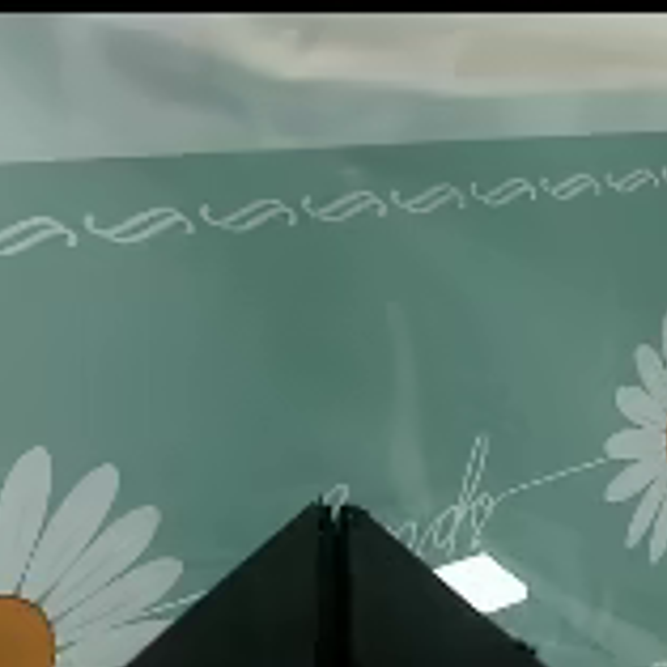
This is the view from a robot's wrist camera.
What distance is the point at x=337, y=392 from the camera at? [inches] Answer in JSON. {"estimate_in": 13}
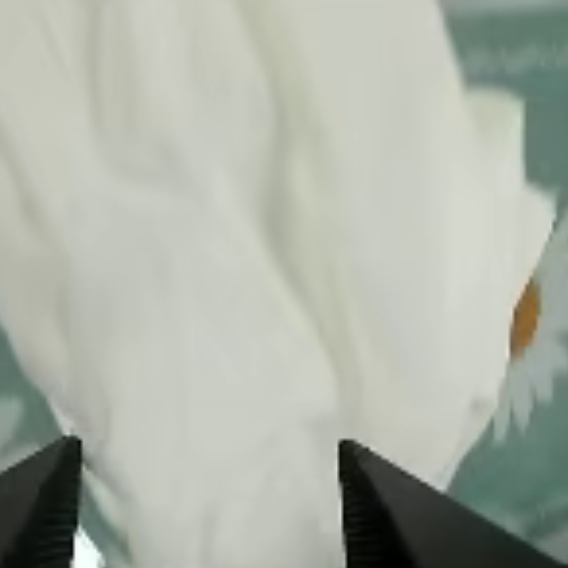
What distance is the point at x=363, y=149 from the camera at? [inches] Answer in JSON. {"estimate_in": 14}
